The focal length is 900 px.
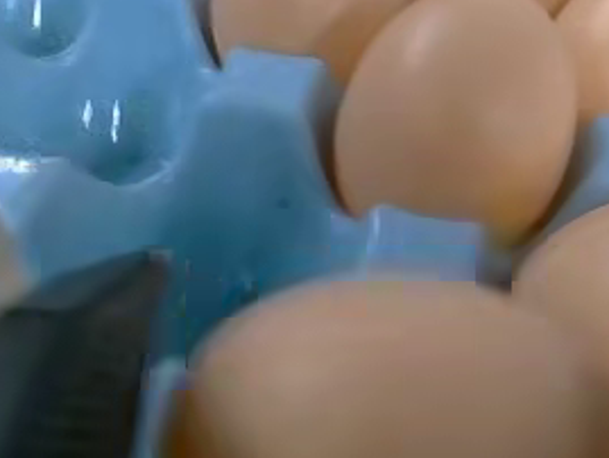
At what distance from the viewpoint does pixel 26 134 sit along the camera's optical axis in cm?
17.8

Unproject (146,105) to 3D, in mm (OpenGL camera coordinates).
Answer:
(-33, 26, -190)

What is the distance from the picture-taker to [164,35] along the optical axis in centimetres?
18.8

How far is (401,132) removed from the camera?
150 mm

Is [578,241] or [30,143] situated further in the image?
[30,143]

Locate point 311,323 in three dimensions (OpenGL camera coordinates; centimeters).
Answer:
(0.1, -0.9, -8.9)

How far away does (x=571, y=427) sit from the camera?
8.4cm

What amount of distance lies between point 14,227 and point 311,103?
0.054 meters

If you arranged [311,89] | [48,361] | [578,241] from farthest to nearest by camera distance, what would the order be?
[311,89] > [578,241] > [48,361]

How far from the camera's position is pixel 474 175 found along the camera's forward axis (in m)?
0.148

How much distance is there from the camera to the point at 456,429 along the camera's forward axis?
0.080 metres

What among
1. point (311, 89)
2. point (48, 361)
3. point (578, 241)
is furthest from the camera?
point (311, 89)

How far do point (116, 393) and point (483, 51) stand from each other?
3.68 inches

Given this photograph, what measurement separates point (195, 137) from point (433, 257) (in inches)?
1.94

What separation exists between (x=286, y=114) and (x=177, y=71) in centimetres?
4.1

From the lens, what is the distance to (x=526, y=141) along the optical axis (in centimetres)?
14.9

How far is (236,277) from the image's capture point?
0.161m

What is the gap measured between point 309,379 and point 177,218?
0.263ft

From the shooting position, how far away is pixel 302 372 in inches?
3.32

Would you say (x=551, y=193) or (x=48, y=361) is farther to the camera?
(x=551, y=193)

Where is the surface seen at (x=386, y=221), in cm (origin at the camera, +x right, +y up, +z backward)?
(1.3, 0.1, -13.8)

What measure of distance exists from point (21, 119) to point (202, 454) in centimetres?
11.0
